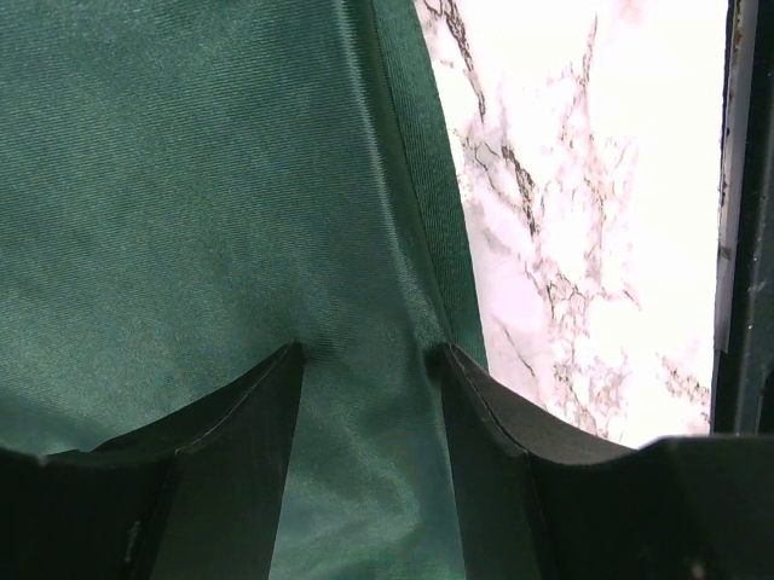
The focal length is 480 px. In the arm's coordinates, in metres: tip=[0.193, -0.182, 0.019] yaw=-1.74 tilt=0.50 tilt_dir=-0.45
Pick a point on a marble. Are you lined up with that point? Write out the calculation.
Marble: at (584, 103)
Where the gripper would land: (369, 353)
Gap right in the picture ≈ 0.066 m
Gap up in the picture ≈ 0.073 m
Picture right, in the arm's axes = (cos(yaw), sin(yaw)) = (cos(-1.74), sin(-1.74)) = (-0.168, -0.986)
Picture up, in the arm's axes = (-sin(yaw), cos(yaw)) = (0.986, -0.168)
Move = gap right × picture right + gap up × picture up = 0.066 × (-0.168, -0.986) + 0.073 × (0.986, -0.168) = (0.061, -0.077) m
New position = tip + move = (0.193, -0.182) + (0.061, -0.077) = (0.254, -0.259) m
Length of the move = √(0.061² + (-0.077)²) = 0.098 m
Lined up (within 0.02 m)? 0.098 ≥ 0.02, so no
